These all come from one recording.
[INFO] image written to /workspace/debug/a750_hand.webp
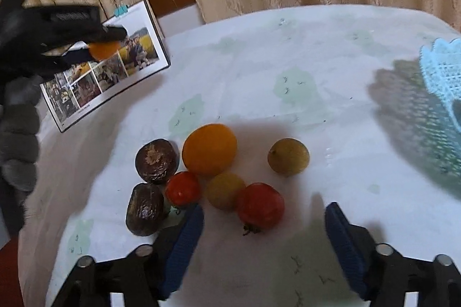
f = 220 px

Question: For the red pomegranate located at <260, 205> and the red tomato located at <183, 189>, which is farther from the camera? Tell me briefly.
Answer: The red tomato is further.

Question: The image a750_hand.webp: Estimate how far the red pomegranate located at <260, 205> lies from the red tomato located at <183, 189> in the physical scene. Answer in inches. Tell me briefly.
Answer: It comes to 2.3 inches.

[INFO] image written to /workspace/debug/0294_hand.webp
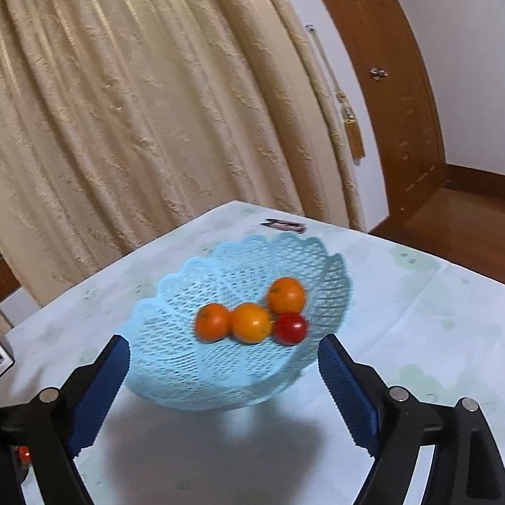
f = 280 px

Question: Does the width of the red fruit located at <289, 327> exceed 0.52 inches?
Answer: Yes.

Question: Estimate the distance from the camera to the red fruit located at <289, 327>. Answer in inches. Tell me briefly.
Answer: It's 8.6 inches away.

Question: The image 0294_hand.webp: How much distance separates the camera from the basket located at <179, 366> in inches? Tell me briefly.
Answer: 9.8 inches from the camera.

